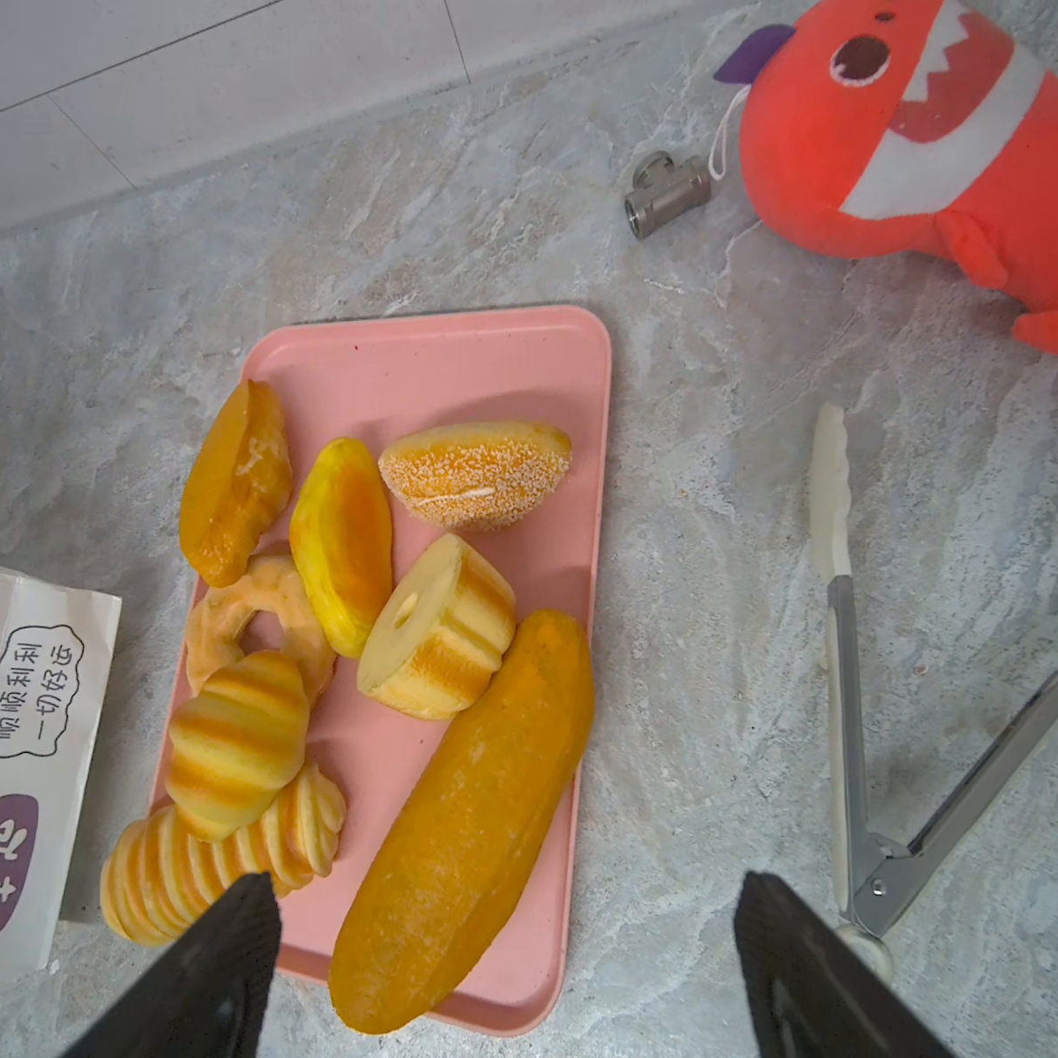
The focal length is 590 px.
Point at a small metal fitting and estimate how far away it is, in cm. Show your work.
Position in the image: (666, 192)
Opposite edges: (647, 155), (680, 214)
Apparent size = √((680 − 647)² + (214 − 155)²) = 68 px
Physical size ≈ 4.0 cm
Distance from the camera = focal length × physical size / apparent size = 590 × 4.0 / 68 = 34.7 cm
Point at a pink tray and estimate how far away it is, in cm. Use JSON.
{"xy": [419, 367], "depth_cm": 40.3}
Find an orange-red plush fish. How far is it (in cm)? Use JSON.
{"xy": [949, 183], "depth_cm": 27.1}
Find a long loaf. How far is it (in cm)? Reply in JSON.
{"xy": [465, 816], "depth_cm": 27.7}
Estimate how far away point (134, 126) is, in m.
0.506
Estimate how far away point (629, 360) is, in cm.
36.6
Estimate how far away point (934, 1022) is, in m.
0.259
